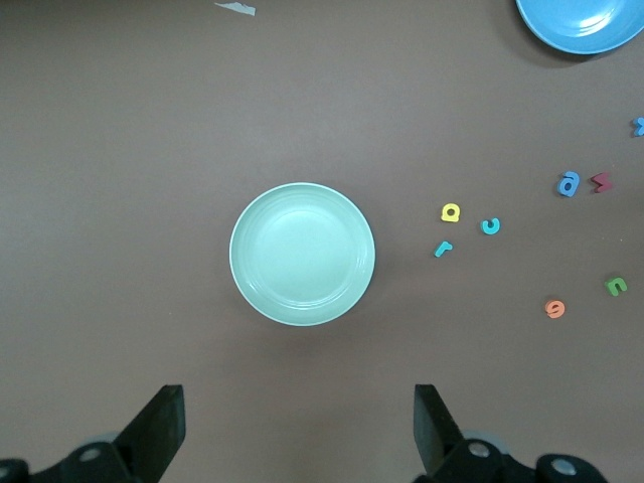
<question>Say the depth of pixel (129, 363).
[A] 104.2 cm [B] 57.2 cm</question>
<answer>[B] 57.2 cm</answer>
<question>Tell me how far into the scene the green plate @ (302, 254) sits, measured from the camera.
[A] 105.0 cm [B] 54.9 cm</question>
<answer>[B] 54.9 cm</answer>
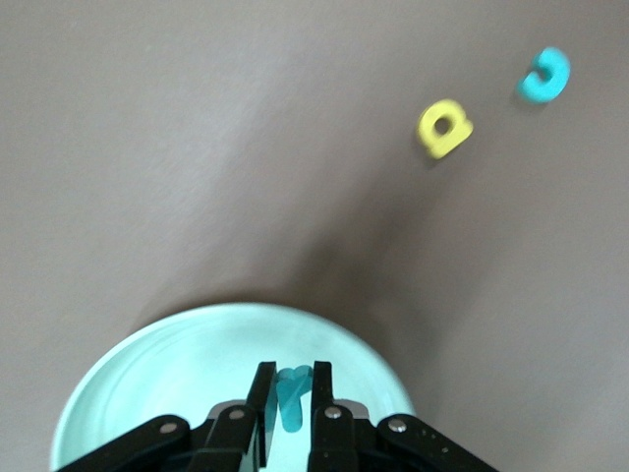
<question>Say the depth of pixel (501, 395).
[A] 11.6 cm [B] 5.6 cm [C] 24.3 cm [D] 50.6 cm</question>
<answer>[C] 24.3 cm</answer>
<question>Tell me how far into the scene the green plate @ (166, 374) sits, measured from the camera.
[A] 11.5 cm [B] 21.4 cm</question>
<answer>[B] 21.4 cm</answer>
